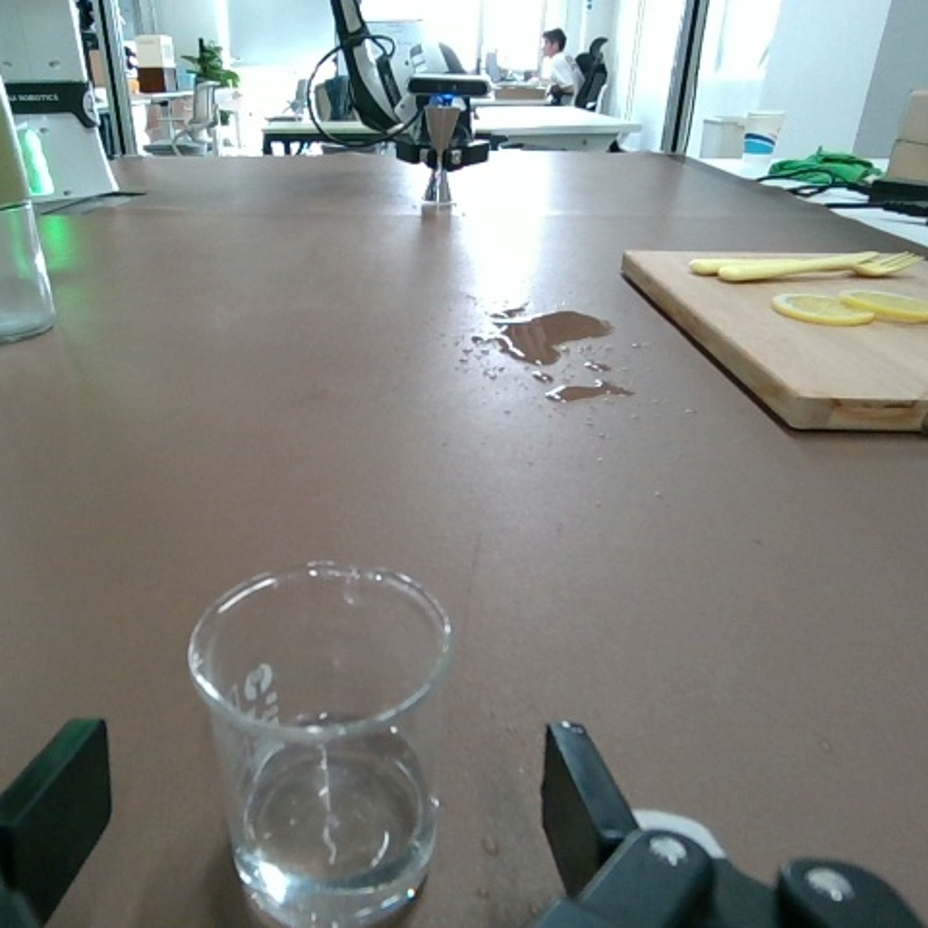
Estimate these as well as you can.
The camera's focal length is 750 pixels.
fingertips to the cup at (319, 662) along approach axis = 13 mm
sideways offset of the cup at (319, 662) from fingertips = left 4 mm
Up/down (gripper camera) from the gripper axis to the cup at (319, 662) = up
